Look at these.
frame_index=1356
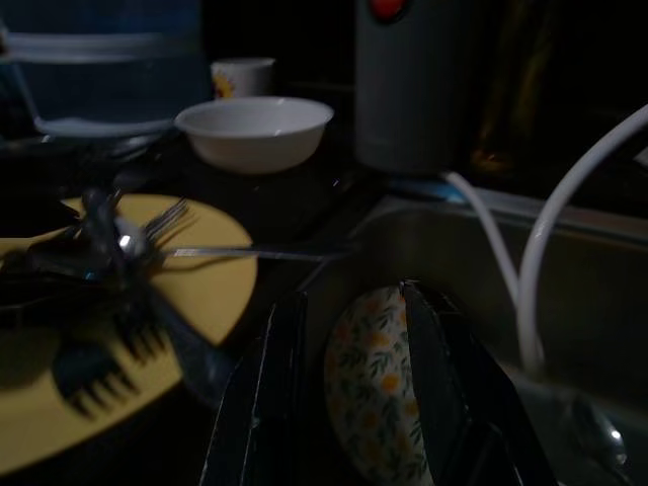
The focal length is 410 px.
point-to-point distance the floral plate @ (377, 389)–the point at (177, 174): 27.6 cm
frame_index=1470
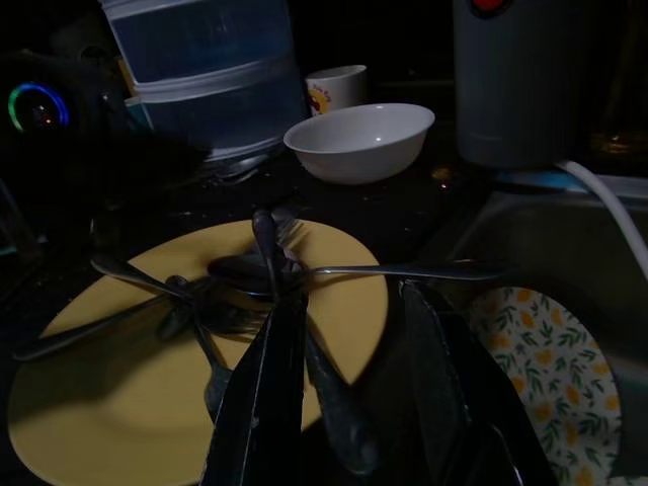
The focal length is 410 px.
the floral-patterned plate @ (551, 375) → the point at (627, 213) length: 16.0 cm
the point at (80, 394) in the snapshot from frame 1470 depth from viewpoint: 21.8 cm
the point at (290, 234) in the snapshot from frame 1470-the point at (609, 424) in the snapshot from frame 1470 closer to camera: the point at (290, 234) in the snapshot from frame 1470
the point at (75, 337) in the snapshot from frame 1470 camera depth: 24.4 cm
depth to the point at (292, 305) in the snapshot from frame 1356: 9.4 cm
